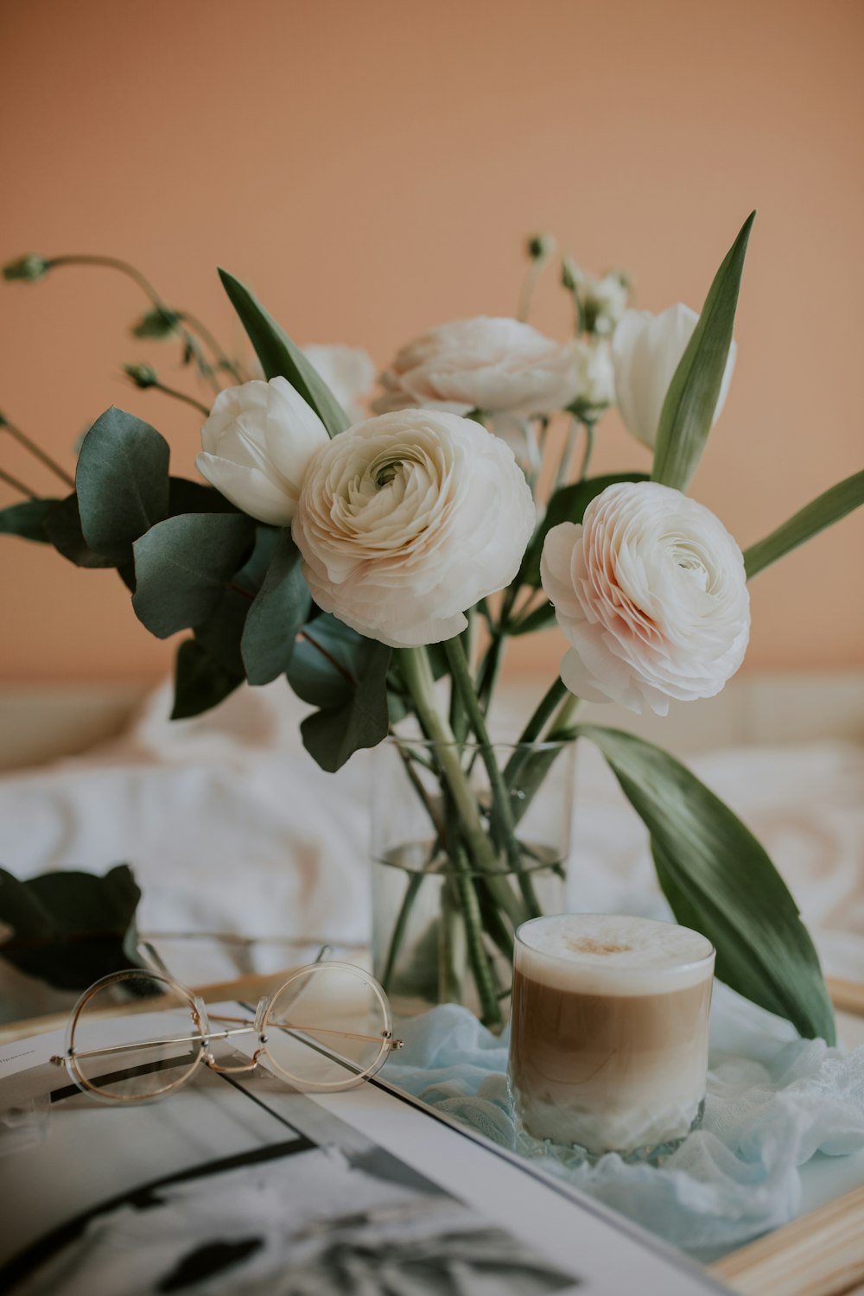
To grasp the green leaf at pixel (721, 883), the gripper must open about 45 millimetres.
Measured end to end, the gold glasses frame at pixel (230, 1032) is approximately 125 millimetres.
The clear glass vase at pixel (462, 865) is roughly 86 millimetres across.
Judging from the image, the green leaf at pixel (721, 883) is about 166 millimetres long.
The distance of the clear glass vase at pixel (462, 865) from the green leaf at pixel (721, 883) is about 110 millimetres.
The physical width of the round eyeglass lens at pixel (134, 1037) comes out to 50 millimetres.
Lengthwise, the wire rimmed eyeglasses at pixel (191, 1036) comes in at around 134 millimetres.
Seen from the camera, the gold glasses frame at pixel (230, 1032) lies at a depth of 653 millimetres.
